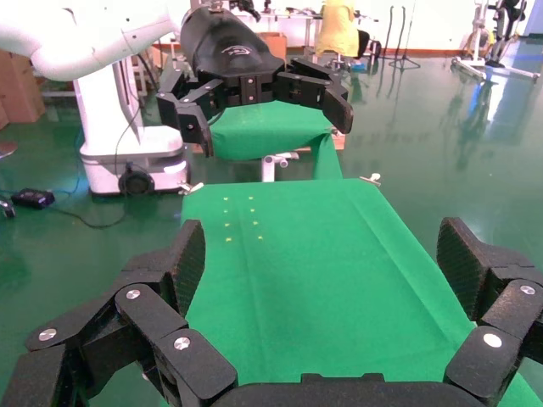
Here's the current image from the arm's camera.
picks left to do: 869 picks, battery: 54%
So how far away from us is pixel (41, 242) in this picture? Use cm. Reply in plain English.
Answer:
Estimated at 165.2 cm.
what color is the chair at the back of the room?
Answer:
the chair at the back looks yellow.
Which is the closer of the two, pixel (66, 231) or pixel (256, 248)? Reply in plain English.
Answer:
It looks like pixel (256, 248) is nearer.
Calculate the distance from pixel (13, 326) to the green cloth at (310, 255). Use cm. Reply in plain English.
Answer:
Approximately 109.7 cm.
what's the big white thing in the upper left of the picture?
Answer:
it's a white robot arm on a white base.
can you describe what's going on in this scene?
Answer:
a gripper's black fingers frame a table covered with a green cloth that has a few small pale pieces on it. across from it there's a white robot arm with a black gripper, and behind that is a room with a shiny green floor, some boxes and other equipment.
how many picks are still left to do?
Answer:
there are 869 picks left to do.
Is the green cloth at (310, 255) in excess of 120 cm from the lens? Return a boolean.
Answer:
False
